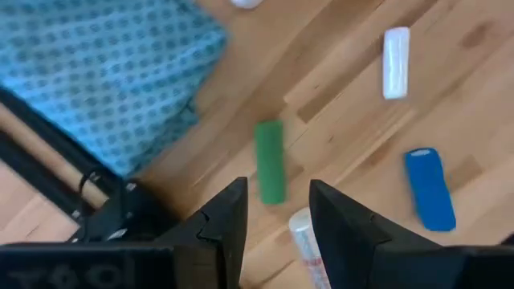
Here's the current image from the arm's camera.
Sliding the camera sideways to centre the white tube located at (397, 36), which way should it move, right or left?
right
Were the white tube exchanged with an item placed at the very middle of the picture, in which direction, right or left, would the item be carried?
right
